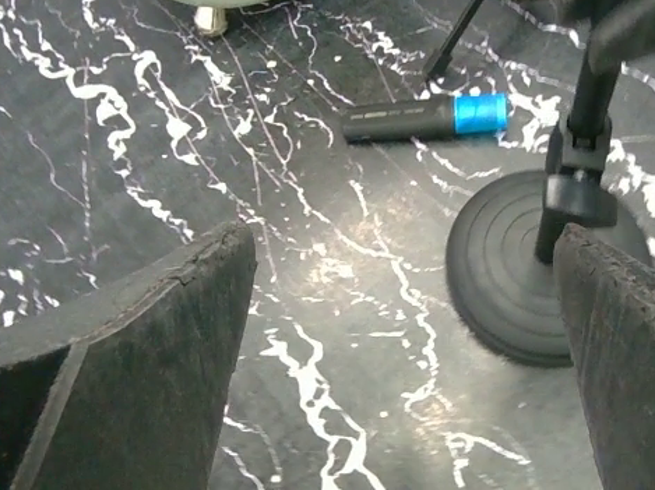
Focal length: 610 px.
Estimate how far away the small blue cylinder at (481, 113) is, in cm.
38.0
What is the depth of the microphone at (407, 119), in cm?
38.9
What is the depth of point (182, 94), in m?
0.434
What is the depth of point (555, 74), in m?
0.408
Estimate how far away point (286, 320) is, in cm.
34.0
